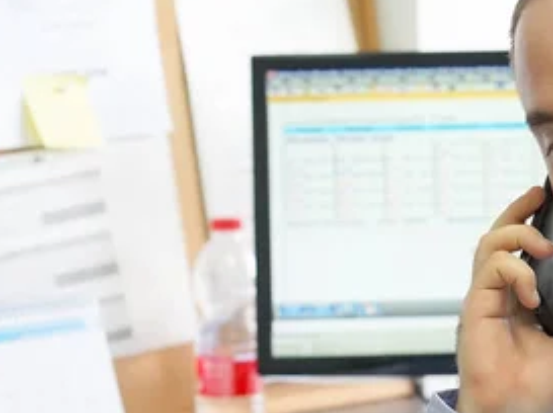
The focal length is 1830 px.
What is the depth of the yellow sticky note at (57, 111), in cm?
235.7
